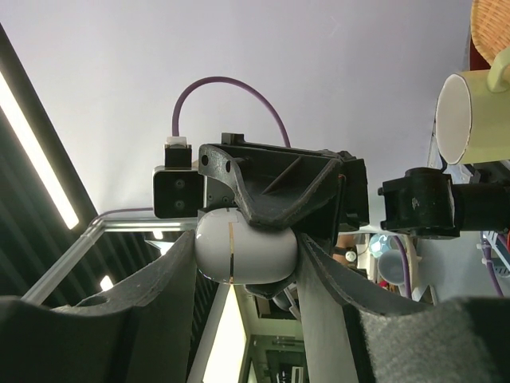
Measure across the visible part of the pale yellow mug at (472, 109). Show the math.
Actual size ≈ 8.0 cm
Endpoints: (472, 71), (472, 163)
Size in pixels = 163 − 71 = 92 px
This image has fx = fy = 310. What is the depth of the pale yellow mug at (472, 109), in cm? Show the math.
Distance = focal length × actual size / size in pixels = 310 × 8.0 / 92 = 27.0 cm
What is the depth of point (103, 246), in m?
2.662
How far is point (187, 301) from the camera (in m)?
0.111
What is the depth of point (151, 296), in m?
0.074
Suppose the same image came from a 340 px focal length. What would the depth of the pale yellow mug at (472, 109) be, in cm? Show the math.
Distance = focal length × actual size / size in pixels = 340 × 8.0 / 92 = 29.6 cm
